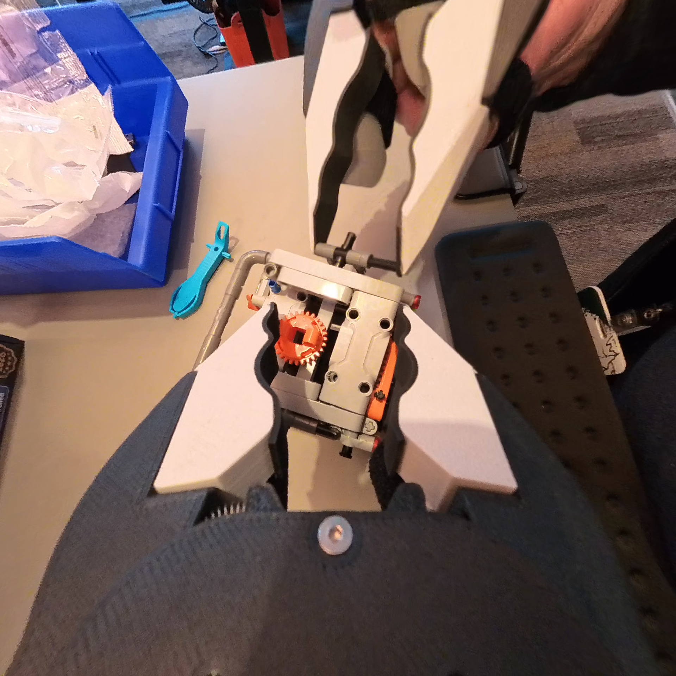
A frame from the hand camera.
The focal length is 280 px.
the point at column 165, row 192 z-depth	256 mm.
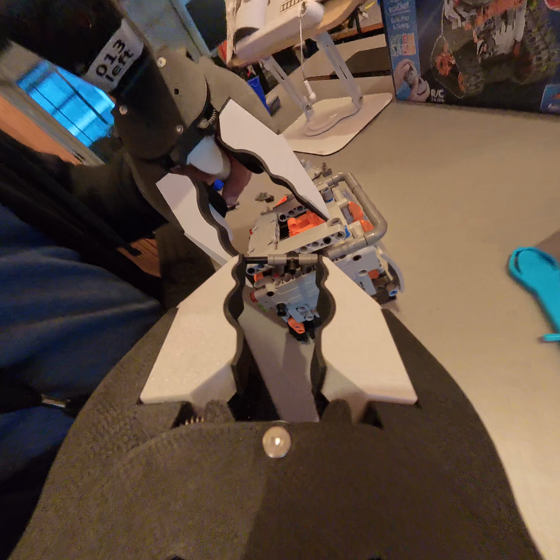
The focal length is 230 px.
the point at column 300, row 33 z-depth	305 mm.
